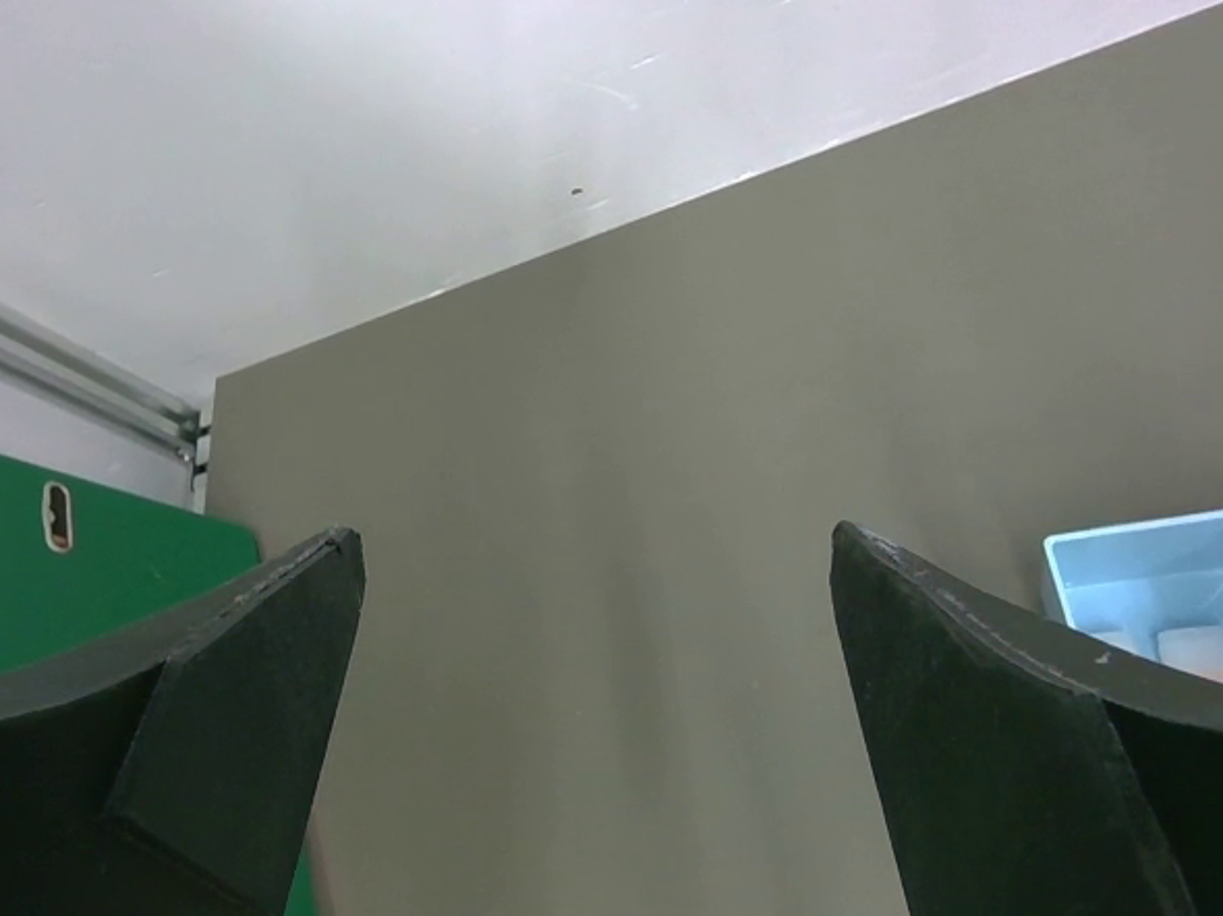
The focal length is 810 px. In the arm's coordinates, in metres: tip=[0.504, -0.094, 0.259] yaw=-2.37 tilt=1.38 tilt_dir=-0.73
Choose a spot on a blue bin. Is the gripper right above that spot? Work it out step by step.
Blue bin: pixel (1141, 579)
Spot straight below the gripper: (791, 733)
Gap right in the picture ≈ 0.140 m
Gap up in the picture ≈ 0.048 m
Picture right, in the arm's axes = (cos(yaw), sin(yaw)) = (cos(-2.37), sin(-2.37)) = (-0.717, -0.697)
Picture up, in the arm's axes = (-sin(yaw), cos(yaw)) = (0.697, -0.717)
Move = gap right · picture right + gap up · picture up = 0.140 · (-0.717, -0.697) + 0.048 · (0.697, -0.717) = (-0.067, -0.132) m
Target = tip + move = (0.504, -0.094) + (-0.067, -0.132) = (0.437, -0.226) m
Length of the move = √((-0.067)² + (-0.132)²) = 0.148 m
Lined up (within 0.02 m)? 0.148 ≥ 0.02, so no
